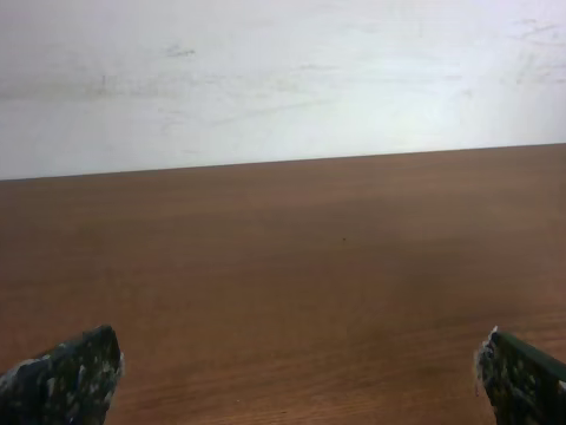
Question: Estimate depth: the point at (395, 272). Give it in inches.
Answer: 14.6

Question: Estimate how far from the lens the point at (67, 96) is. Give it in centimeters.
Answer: 55.1

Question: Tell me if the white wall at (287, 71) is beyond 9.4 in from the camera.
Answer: yes

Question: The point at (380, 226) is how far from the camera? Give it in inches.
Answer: 17.5

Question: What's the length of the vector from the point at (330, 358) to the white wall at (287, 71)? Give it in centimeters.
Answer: 42.2

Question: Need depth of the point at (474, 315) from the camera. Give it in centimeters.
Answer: 31.7

